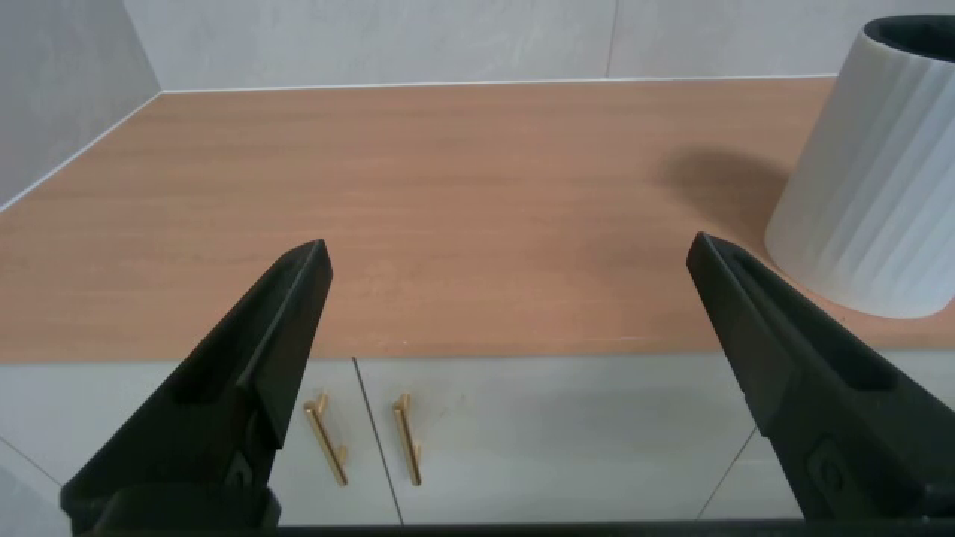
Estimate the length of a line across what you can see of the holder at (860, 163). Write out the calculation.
Real size ~ 21.4 cm
Endpoints: (860, 32), (860, 311)
Apparent size = 311 - 32 = 279 px
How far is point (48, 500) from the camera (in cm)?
58.5
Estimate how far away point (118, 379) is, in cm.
40.4
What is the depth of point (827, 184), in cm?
37.2
